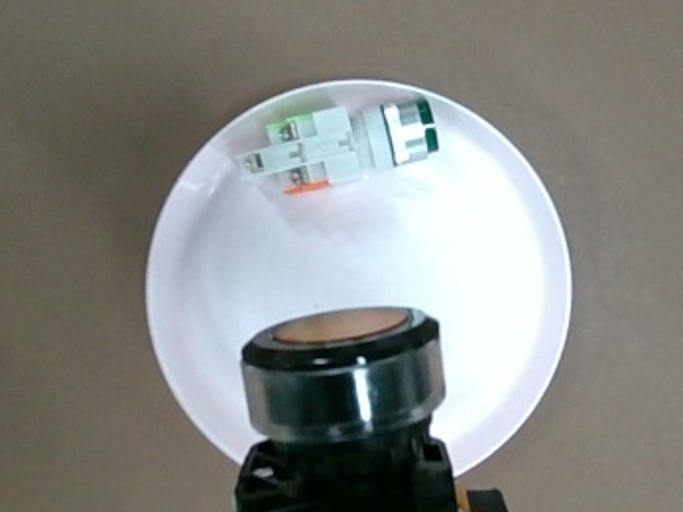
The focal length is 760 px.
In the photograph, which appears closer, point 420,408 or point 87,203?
point 420,408

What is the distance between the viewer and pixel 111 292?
14.05 inches

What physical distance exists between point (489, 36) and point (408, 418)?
250 mm

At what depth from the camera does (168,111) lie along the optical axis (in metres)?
0.348

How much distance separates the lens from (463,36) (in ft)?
1.106

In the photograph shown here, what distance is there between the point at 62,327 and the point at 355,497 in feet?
0.868

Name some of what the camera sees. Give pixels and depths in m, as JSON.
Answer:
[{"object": "orange switch", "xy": [343, 396], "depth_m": 0.125}]

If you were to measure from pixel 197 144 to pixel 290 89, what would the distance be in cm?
4.8

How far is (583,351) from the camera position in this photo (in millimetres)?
348

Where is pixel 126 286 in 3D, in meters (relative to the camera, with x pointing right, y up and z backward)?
(-0.095, -0.014, -0.356)

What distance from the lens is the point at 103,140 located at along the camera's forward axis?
1.150 feet

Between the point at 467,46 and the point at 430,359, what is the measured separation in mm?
236

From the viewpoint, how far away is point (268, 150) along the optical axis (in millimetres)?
310

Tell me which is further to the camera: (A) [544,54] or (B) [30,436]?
(B) [30,436]

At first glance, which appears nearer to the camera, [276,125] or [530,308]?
[276,125]

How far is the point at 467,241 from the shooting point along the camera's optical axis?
1.126 feet

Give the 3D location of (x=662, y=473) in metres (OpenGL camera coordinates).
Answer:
(0.154, -0.105, -0.351)

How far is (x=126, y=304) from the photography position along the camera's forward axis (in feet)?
1.171
